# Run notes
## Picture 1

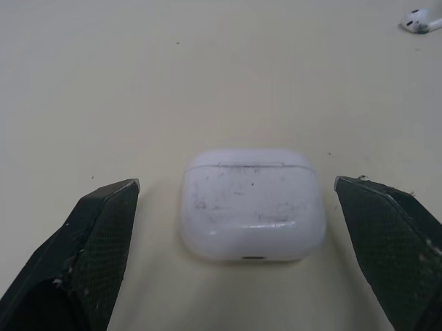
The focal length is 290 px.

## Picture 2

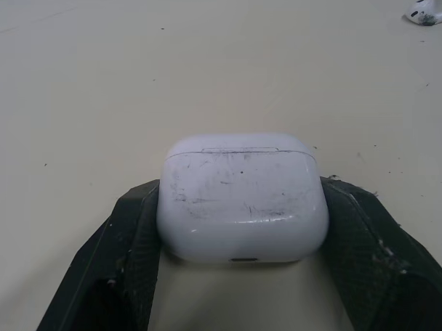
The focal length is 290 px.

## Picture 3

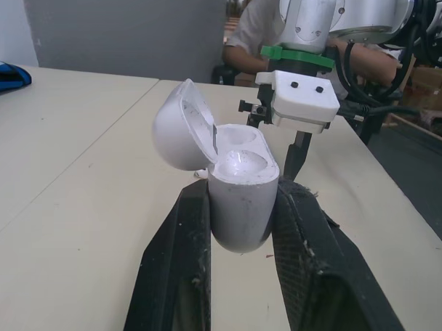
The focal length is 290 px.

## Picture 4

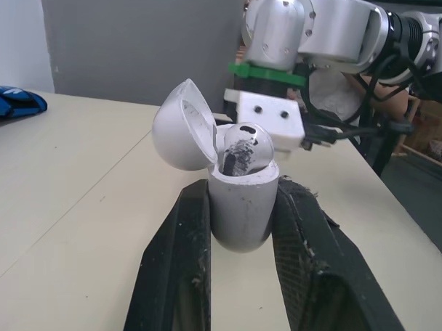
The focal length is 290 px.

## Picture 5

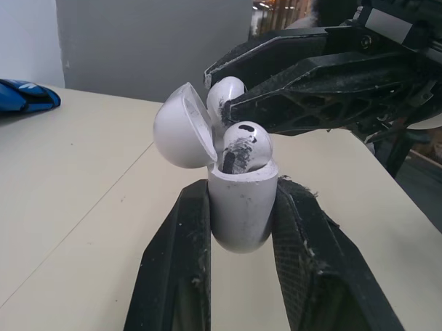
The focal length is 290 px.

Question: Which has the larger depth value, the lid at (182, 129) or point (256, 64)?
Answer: point (256, 64)

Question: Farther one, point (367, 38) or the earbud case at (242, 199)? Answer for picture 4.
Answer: point (367, 38)

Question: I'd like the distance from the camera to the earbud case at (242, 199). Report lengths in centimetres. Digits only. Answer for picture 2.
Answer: 7.9

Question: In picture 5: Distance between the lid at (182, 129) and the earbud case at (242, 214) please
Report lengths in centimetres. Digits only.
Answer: 2.8

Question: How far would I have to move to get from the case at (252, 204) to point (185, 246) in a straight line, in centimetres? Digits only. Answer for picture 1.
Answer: 3.0

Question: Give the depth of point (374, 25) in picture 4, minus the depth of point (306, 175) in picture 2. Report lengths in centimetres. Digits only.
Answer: 16.3

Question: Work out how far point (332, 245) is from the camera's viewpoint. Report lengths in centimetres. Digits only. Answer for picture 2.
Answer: 8.2

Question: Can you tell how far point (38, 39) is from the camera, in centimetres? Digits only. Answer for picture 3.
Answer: 73.2

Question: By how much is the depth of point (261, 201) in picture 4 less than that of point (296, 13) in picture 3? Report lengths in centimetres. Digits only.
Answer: 17.3

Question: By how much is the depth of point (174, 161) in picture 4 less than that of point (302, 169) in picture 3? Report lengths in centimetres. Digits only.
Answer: 25.5

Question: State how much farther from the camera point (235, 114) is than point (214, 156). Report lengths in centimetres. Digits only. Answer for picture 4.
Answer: 14.2

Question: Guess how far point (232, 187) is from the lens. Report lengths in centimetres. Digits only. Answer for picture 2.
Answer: 8.1

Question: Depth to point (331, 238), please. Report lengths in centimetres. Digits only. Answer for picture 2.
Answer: 8.3

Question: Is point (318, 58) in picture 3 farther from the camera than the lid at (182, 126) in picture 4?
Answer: yes

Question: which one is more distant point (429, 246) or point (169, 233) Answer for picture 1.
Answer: point (169, 233)

